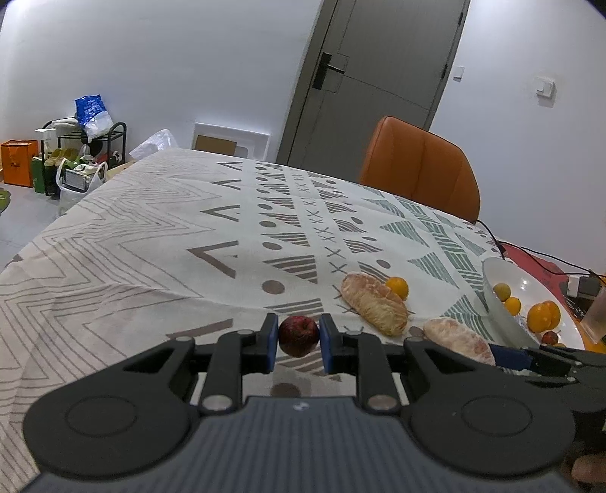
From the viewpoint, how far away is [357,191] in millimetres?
487

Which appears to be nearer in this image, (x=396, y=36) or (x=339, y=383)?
(x=339, y=383)

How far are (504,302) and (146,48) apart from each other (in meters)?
1.925

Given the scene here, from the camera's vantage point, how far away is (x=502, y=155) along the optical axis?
38.87 inches

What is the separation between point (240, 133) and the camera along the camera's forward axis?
59.72 inches

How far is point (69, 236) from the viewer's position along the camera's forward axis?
193 mm

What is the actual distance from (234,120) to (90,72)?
3.561ft

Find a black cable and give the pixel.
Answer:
(530, 258)

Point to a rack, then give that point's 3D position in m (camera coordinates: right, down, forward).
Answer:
(117, 132), at (-1.129, -0.741, 1.352)

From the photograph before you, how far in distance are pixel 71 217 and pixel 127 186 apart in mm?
93

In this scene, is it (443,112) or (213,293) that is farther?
(443,112)

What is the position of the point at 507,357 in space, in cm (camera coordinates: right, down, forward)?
(17.4, 8.7, 17.7)

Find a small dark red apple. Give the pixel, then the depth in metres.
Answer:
[298, 336], 0.127 metres

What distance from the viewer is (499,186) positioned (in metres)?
1.011

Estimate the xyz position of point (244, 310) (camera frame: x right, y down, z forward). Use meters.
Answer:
(-0.040, 0.042, 0.199)

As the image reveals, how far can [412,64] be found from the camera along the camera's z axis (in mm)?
1348

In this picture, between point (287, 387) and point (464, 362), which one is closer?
point (464, 362)

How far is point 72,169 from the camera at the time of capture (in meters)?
1.126

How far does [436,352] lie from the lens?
0.085 m

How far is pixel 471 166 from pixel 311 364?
1443mm
